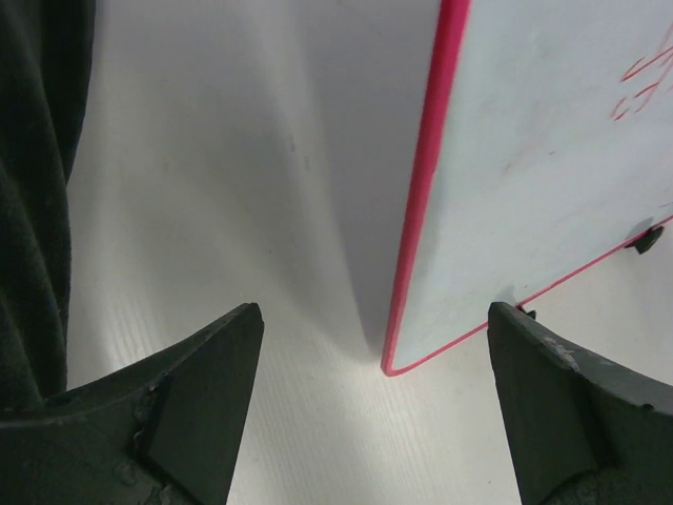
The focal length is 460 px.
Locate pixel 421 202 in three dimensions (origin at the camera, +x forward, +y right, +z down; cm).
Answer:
(15.1, 2.9, -1.7)

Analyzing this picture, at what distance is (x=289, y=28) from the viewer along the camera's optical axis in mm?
309

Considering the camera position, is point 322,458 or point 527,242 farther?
point 322,458

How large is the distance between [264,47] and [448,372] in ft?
0.857

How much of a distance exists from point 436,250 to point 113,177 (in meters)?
0.195

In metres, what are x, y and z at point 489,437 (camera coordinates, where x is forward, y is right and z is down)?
(0.340, 0.118, 0.143)

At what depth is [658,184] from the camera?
0.288m

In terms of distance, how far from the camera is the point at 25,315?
18.3cm

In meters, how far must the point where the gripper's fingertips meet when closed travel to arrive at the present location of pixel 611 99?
0.122

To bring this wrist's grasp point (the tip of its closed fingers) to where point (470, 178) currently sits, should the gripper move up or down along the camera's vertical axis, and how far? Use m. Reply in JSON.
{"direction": "up", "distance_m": 0.045}

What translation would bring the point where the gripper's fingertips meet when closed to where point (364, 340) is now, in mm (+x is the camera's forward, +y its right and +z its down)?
(165, 8, 42)

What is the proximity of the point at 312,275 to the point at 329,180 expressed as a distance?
0.065 metres

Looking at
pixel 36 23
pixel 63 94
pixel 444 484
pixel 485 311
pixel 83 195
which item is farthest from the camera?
pixel 444 484

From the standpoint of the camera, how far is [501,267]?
0.246m

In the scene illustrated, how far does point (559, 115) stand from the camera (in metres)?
0.154

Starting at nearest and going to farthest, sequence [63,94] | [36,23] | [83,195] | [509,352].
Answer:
[509,352]
[36,23]
[63,94]
[83,195]

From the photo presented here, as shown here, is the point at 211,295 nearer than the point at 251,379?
No

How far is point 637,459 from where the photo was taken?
2.36 inches

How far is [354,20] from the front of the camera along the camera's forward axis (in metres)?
0.324

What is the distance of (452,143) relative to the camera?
134 mm

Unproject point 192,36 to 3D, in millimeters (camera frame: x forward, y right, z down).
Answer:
(290, -88, -134)

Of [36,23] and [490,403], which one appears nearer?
[36,23]

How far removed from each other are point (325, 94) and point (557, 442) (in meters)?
0.275

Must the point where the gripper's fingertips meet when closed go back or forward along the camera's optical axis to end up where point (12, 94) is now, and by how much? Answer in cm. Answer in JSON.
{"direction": "forward", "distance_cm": 2.5}

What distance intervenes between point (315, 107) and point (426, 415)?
231 millimetres

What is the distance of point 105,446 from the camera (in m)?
0.065

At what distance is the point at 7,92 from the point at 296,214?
6.41 inches
